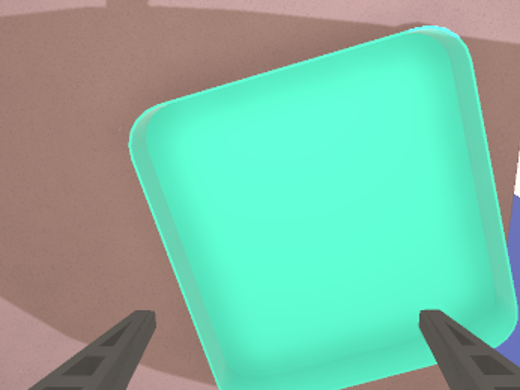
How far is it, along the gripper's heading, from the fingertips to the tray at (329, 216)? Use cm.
About 23.6 centimetres.
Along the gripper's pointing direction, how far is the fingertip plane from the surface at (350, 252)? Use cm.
About 23.5 centimetres.
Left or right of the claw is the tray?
Right.
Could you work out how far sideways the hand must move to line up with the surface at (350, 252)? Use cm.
6.6 centimetres right.
